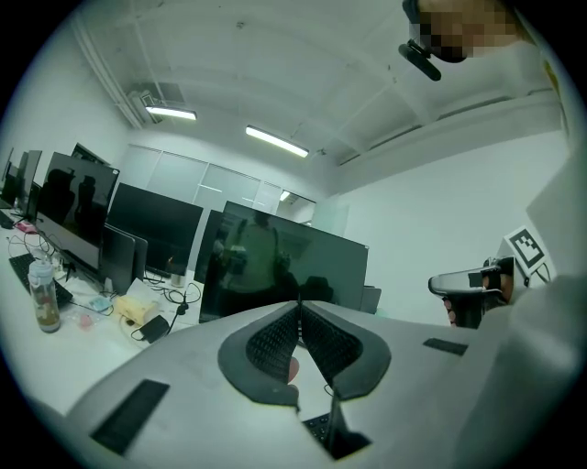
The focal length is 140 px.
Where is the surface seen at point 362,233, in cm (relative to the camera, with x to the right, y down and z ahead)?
(103.8, 0.3, 202.9)

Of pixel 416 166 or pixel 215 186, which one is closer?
pixel 416 166

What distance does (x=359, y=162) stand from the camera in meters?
2.810

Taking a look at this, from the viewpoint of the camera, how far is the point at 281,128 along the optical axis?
2.662 metres

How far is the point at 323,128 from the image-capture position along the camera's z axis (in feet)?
7.249

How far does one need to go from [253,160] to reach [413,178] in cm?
292.9

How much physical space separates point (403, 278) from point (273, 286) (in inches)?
60.48

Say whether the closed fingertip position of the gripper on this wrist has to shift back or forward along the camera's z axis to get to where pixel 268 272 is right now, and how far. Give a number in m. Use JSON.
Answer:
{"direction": "forward", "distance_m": 0.288}

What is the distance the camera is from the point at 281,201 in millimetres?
3370

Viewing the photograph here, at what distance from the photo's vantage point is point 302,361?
14.41 inches

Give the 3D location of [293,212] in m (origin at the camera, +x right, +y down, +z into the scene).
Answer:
(-0.053, -0.516, 3.520)

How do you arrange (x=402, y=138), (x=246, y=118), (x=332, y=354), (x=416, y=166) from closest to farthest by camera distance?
(x=332, y=354) → (x=416, y=166) → (x=402, y=138) → (x=246, y=118)

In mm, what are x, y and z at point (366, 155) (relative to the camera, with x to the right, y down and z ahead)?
(1522, -1688, 2572)

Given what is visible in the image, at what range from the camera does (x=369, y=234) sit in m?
1.904

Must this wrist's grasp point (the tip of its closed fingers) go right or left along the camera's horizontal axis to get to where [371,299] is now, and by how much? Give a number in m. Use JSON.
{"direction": "right", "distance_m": 0.428}

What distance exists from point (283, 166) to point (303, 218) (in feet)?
4.539

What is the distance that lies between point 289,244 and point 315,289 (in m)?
0.187

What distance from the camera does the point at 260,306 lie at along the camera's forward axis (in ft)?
1.222

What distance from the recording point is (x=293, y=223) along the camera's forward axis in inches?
17.91

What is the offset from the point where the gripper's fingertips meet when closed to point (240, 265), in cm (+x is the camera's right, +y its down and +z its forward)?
(-16.3, 3.8, 25.8)

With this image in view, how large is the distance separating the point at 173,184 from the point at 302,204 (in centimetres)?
298.5

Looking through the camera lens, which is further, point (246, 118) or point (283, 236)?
point (246, 118)

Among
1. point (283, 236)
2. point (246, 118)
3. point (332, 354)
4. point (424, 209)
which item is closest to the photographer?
point (332, 354)

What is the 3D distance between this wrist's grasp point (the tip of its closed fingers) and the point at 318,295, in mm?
392

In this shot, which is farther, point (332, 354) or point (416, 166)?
point (416, 166)

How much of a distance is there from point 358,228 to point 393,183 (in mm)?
881

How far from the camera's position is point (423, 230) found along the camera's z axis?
1185mm
